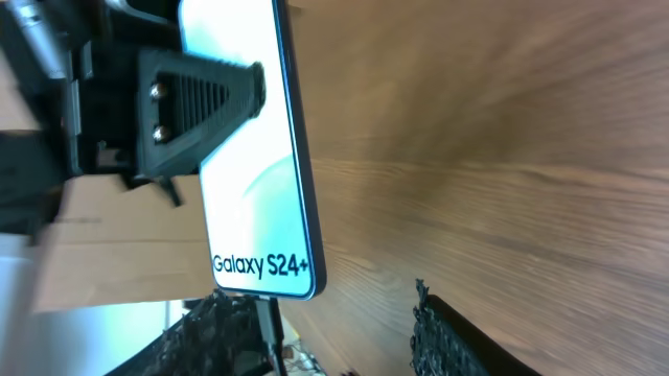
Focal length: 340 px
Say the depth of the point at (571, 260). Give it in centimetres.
27.7 cm
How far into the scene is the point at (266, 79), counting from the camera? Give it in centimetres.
13.9 cm
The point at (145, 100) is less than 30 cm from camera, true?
yes
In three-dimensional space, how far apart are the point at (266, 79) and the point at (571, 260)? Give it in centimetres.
28.3 cm
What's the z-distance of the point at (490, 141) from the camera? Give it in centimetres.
35.2 cm
